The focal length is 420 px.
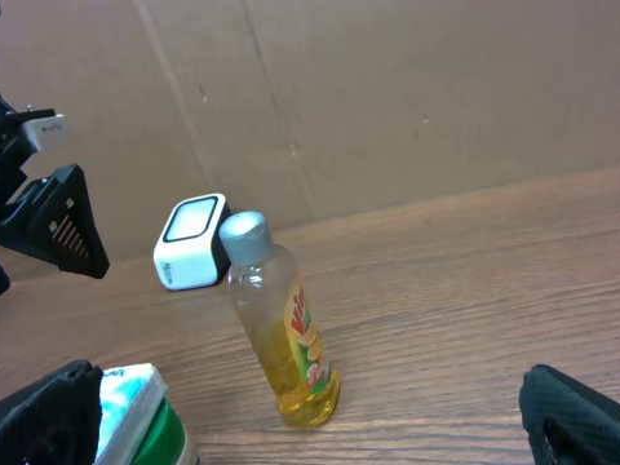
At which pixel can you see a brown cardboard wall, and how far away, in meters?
[430,89], 0.545 meters

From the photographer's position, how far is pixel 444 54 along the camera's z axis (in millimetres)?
524

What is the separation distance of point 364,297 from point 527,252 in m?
0.175

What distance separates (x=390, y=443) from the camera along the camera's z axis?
282 millimetres

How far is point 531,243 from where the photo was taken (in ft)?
1.437

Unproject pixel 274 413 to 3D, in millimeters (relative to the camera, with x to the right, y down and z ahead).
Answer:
(-28, 145, 336)

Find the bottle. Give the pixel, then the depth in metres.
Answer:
[283, 332], 0.284 metres

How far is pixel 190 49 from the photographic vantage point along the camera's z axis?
57.6cm

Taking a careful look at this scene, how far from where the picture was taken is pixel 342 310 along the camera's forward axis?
1.413 ft

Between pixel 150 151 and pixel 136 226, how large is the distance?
145mm

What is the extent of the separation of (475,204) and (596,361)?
29.3cm

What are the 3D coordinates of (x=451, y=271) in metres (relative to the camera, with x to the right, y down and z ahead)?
(0.148, 0.041, 0.435)

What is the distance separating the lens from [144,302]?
579 millimetres

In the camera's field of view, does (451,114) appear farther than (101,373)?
Yes

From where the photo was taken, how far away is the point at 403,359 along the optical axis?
0.346 metres

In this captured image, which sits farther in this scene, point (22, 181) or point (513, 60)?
point (513, 60)

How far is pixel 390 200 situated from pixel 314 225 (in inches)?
4.77

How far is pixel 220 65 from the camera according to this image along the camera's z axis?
22.79 inches

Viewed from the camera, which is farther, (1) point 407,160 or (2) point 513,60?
(1) point 407,160
